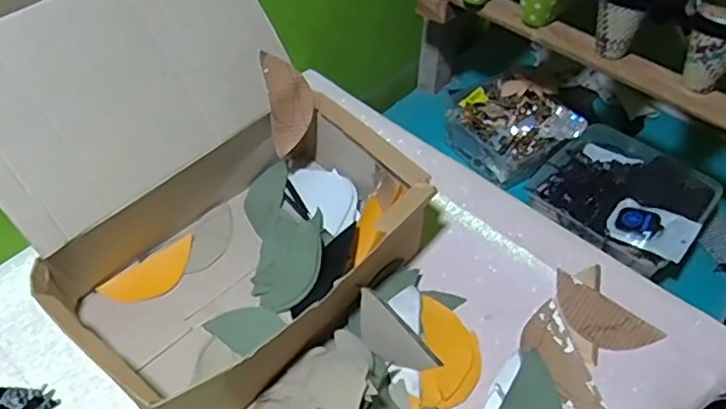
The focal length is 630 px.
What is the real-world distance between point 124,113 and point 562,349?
47.5 cm

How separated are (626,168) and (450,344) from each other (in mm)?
423

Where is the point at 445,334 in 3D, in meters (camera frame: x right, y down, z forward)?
(0.081, 0.126, 0.614)

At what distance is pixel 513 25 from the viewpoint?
773mm

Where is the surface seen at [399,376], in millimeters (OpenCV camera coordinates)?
(34, 160, 588)

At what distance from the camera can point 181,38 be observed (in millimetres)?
614

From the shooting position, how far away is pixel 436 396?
22.77 inches

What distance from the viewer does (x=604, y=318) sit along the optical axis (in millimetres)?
618

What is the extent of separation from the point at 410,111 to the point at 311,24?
29.6cm

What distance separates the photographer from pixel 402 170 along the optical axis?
2.049ft

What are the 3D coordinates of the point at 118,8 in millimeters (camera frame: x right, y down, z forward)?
(-229, -184, 579)

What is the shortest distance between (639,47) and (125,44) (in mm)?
645

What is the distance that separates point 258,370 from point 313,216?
218 mm

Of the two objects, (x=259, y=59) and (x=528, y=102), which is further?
(x=528, y=102)

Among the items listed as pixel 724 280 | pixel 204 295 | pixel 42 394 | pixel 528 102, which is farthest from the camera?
pixel 528 102

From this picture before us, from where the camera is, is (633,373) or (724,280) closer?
(633,373)

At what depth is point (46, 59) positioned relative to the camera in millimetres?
547

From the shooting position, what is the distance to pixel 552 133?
871 mm

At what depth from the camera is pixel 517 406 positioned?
1.875 ft

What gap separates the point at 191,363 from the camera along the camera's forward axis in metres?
0.592

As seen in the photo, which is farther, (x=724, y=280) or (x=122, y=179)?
(x=724, y=280)

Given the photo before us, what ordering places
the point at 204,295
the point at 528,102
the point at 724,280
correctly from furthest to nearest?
the point at 528,102, the point at 724,280, the point at 204,295

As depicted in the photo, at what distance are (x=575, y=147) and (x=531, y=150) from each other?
6.0cm
